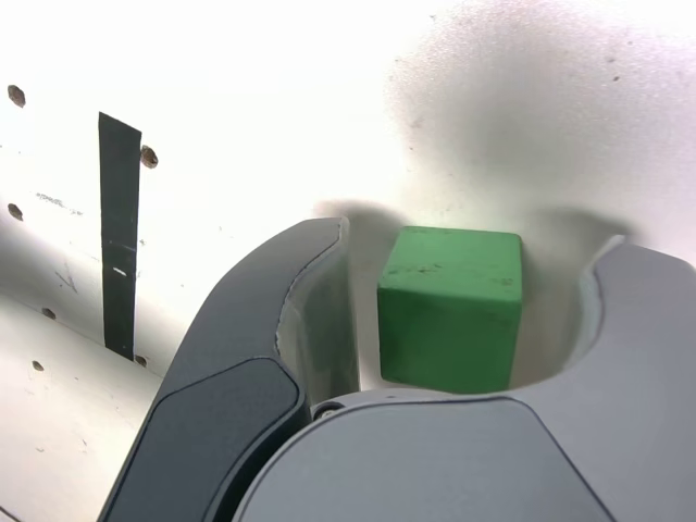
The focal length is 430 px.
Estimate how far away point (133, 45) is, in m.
0.15
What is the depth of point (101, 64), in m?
0.16
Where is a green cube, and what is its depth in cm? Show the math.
Pixel: (450, 310)
Endpoints: (377, 305), (520, 315)
Span in the image = √((520 − 377)² + (315 − 305)²) = 143 px
True span ≈ 4.0 cm
Distance from the camera = focal length × true span ÷ span in the image = 430 × 4.0 ÷ 143 = 12.0 cm
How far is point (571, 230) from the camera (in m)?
0.14
